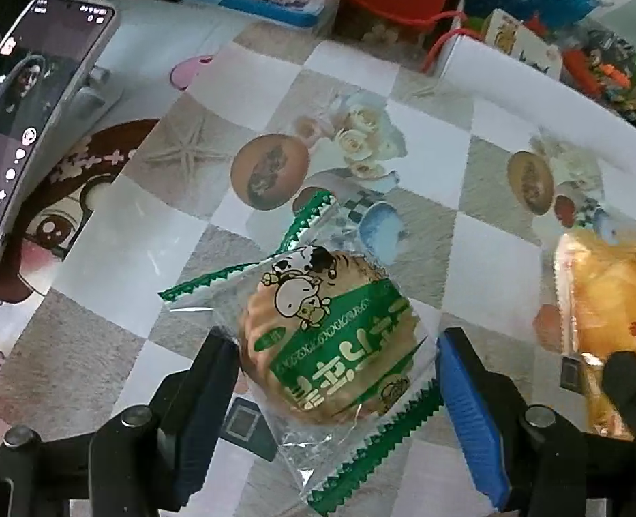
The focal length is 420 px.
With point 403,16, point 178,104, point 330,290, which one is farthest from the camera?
point 403,16

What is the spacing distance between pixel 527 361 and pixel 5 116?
0.31 meters

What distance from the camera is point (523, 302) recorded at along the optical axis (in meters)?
0.21

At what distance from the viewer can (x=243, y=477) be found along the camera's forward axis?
0.15m

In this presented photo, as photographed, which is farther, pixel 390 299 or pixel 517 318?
pixel 517 318

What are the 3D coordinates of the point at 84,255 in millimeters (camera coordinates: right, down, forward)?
(-110, 0, 175)

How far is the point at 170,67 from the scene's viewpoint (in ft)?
0.84

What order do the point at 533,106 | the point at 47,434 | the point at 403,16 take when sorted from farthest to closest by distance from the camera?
1. the point at 403,16
2. the point at 533,106
3. the point at 47,434

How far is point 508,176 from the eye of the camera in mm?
253

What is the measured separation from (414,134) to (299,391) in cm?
19.8

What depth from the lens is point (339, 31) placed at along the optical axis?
0.43m

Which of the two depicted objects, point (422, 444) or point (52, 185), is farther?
point (52, 185)

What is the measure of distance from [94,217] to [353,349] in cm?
14.4

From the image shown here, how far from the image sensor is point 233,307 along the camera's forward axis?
11.2 centimetres

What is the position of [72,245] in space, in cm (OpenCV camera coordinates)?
(-12.1, -0.5, 18.2)

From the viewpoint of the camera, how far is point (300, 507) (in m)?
0.15

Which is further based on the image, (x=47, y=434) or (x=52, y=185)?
(x=52, y=185)

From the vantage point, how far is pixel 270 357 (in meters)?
0.10

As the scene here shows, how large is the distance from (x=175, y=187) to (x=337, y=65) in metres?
0.14

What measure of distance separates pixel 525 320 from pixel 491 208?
0.237ft

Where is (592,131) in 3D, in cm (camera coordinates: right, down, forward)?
(24.0, -10.7, 29.7)

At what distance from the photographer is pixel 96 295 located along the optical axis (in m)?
0.17
